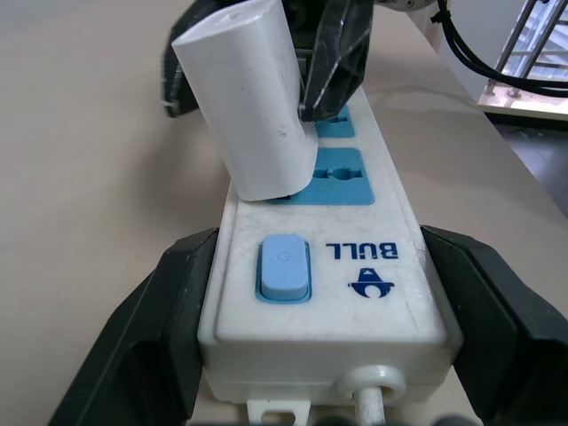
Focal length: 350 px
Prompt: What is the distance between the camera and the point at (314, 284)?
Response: 8.3 cm

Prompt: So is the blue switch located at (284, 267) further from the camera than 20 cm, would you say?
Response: No

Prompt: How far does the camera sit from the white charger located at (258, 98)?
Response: 8.4 cm

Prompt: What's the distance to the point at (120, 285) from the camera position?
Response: 11.7 cm

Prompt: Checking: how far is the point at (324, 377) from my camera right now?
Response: 8.2 cm

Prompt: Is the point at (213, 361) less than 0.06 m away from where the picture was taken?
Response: No

